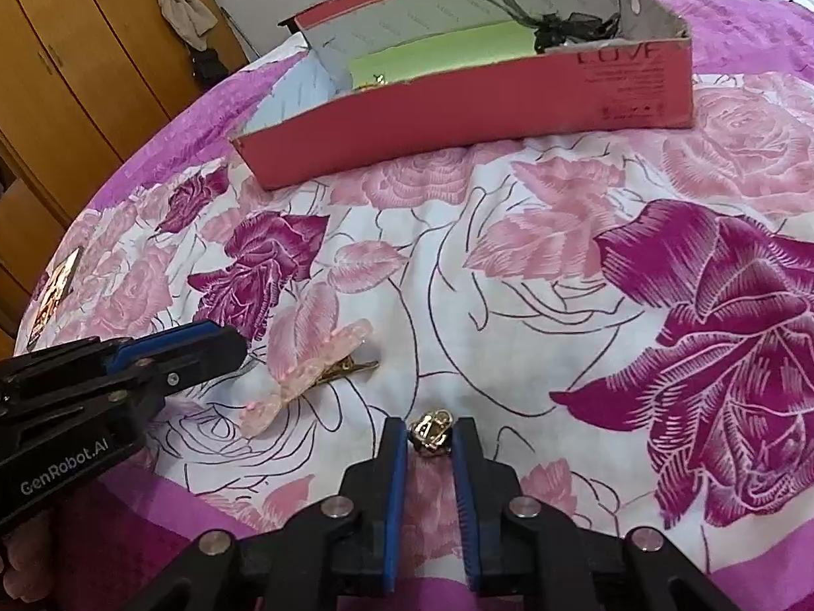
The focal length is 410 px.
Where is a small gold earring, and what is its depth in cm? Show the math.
Location: (432, 431)
Opposite edges: (431, 411), (431, 456)
Size in the image = 456 − 411 = 45 px
True size ≈ 1.3 cm
Depth = focal length × true size ÷ size in the image = 410 × 1.3 ÷ 45 = 11.8 cm
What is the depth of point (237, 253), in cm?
21.0
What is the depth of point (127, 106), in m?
1.341
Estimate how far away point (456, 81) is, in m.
0.165
